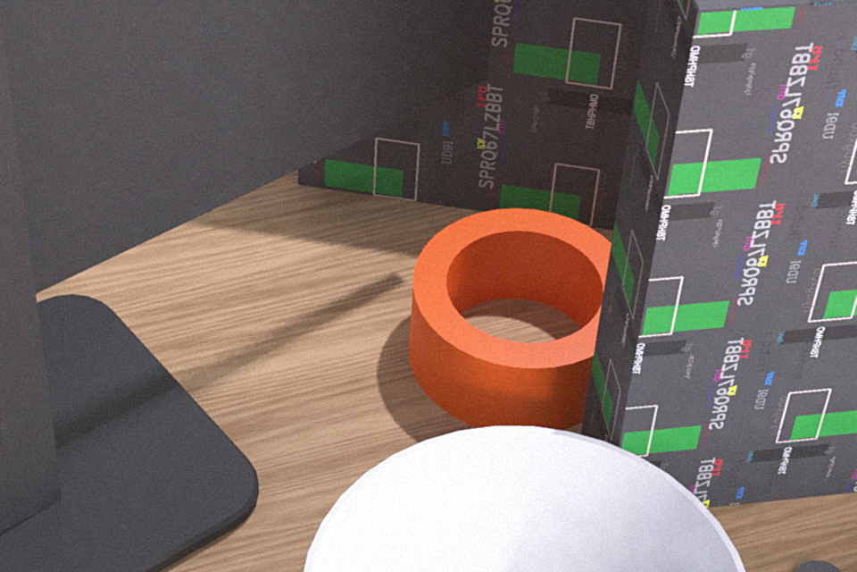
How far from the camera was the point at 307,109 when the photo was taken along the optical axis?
0.90 metres

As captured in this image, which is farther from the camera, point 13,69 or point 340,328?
point 340,328

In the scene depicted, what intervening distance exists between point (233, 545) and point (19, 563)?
3.75 inches

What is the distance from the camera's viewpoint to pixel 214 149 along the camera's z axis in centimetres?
87.2

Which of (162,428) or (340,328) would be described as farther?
(340,328)

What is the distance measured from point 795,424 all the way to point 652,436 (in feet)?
0.22

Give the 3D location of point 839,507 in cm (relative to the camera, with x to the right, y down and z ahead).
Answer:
(19.3, 10.4, 94.0)

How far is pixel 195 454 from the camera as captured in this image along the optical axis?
930 mm

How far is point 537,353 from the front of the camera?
3.063 ft

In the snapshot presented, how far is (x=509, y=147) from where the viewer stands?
1034 mm

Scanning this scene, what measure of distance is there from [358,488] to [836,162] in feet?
0.81

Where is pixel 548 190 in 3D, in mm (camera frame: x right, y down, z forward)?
(63, -50, 1051)

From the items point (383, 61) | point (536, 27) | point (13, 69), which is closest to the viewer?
point (13, 69)

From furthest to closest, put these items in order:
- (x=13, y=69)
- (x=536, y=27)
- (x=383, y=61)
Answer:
1. (x=536, y=27)
2. (x=383, y=61)
3. (x=13, y=69)

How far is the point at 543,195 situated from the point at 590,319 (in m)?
0.09

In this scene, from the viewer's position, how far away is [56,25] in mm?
770

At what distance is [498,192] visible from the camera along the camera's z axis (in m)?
1.06

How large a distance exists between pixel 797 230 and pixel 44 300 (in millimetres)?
388

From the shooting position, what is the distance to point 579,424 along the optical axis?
968 mm

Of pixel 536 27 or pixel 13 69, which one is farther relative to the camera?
pixel 536 27

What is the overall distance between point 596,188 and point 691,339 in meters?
0.21

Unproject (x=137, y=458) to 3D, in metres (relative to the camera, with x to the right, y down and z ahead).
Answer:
(-0.135, 0.080, 0.926)

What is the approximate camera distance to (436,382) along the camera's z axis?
0.96 metres
